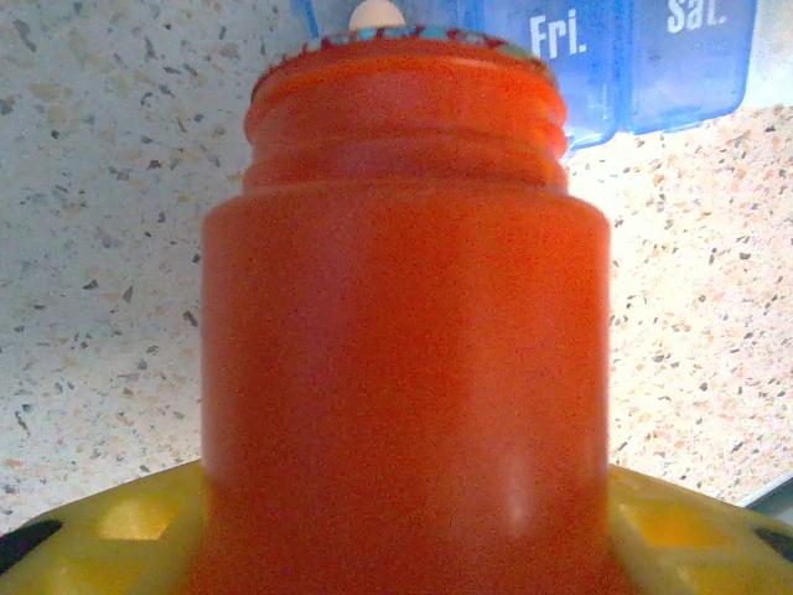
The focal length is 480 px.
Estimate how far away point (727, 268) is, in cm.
14.3
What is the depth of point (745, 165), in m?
0.130
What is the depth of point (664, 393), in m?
0.158
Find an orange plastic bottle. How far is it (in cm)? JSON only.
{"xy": [405, 267], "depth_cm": 4.9}
